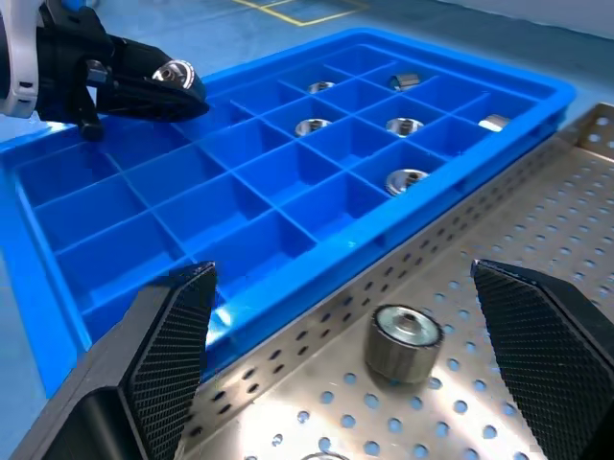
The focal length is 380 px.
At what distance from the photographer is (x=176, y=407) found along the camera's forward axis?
2.92 inches

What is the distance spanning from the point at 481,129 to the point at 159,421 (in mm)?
300

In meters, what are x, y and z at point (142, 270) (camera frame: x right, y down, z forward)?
(-0.103, 0.027, 0.248)

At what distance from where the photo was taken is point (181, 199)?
0.248 meters

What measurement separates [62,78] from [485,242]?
0.932ft

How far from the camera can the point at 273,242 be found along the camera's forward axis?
0.247m

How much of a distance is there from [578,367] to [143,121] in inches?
12.19

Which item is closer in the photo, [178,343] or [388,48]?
[178,343]

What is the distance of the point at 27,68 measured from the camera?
192 mm

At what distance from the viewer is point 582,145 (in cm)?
33.7

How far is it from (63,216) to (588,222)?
36.6 cm

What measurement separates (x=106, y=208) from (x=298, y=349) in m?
0.169

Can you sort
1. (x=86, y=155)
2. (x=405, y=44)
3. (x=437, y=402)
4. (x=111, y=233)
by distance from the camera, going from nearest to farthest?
(x=437, y=402) < (x=111, y=233) < (x=86, y=155) < (x=405, y=44)

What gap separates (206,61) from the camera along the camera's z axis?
1.905 ft

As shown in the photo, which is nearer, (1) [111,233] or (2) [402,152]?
(1) [111,233]

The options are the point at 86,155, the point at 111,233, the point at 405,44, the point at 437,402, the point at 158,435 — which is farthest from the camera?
the point at 405,44

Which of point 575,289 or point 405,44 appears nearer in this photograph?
point 575,289

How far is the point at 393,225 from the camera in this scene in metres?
0.201

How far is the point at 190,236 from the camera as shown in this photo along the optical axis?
26.4 cm

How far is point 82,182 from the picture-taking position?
0.288 meters

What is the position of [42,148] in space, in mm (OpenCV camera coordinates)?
(-180, -57, 265)

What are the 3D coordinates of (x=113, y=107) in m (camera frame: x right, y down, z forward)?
(-0.123, -0.081, 0.251)

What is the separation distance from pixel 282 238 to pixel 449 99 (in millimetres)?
229
